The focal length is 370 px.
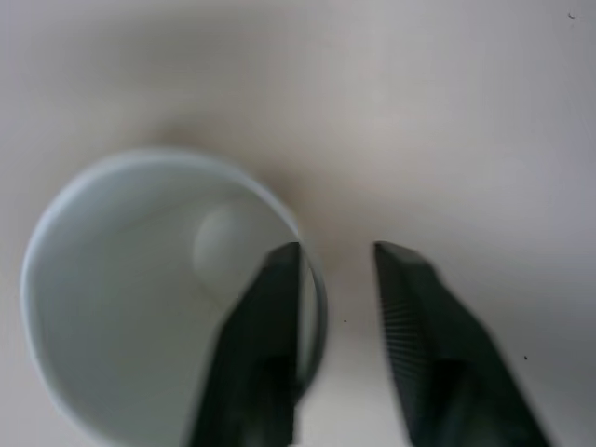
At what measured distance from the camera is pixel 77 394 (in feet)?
0.278

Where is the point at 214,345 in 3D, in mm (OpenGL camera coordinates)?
(-15, -22, -66)

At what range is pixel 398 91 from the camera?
0.161 meters

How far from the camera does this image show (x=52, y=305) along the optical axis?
3.50 inches

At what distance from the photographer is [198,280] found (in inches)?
6.10

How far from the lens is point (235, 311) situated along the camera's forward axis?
71 mm

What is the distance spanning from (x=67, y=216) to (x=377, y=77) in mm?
133

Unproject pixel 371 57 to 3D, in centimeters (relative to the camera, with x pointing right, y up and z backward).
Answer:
(3.2, 7.4, -16.1)

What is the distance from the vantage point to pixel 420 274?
0.249 ft

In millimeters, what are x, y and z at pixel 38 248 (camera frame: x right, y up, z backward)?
(-63, -6, -89)

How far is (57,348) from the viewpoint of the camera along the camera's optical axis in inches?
3.43

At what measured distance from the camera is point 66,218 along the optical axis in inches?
3.49

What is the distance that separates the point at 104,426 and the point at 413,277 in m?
0.077

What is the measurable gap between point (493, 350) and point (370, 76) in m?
0.130

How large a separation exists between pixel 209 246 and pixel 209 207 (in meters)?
0.018

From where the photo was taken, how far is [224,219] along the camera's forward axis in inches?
6.04
